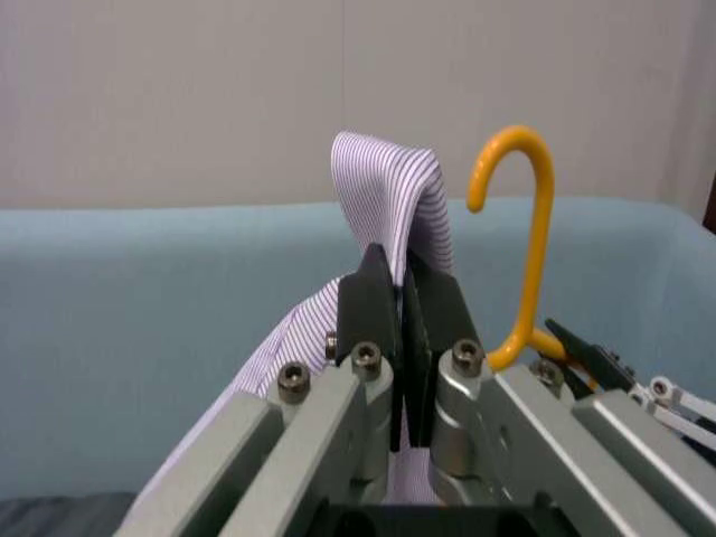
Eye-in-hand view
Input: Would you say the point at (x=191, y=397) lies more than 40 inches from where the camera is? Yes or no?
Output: no
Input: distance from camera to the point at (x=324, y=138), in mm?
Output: 669 millimetres
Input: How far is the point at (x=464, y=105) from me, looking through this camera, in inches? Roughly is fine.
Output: 26 inches
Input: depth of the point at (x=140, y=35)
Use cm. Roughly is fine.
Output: 58 centimetres
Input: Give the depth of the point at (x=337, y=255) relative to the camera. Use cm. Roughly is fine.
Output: 60 centimetres
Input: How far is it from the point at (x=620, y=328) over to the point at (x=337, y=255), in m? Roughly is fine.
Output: 0.55 metres
